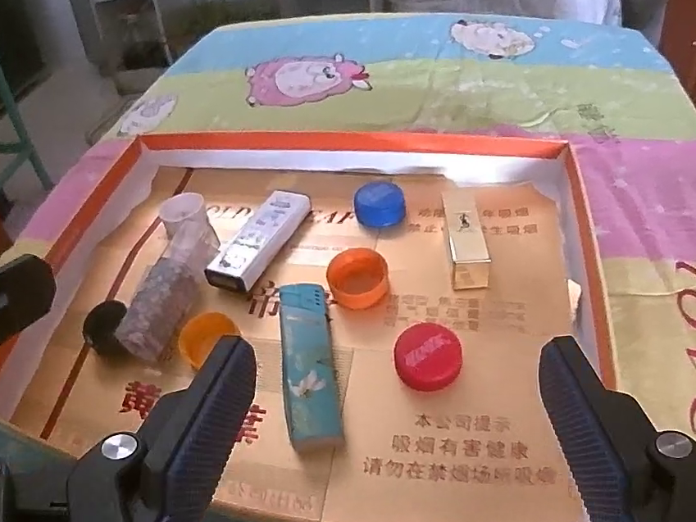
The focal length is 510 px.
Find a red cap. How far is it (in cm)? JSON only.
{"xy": [428, 356], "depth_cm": 20.7}
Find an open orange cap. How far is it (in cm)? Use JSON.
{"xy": [358, 277], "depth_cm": 25.0}
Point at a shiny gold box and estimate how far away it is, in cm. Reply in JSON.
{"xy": [465, 238], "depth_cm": 25.0}
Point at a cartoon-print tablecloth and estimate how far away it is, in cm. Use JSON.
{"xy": [682, 240], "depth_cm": 27.5}
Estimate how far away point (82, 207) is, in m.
0.272
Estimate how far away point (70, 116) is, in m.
1.822
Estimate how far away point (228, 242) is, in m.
0.261
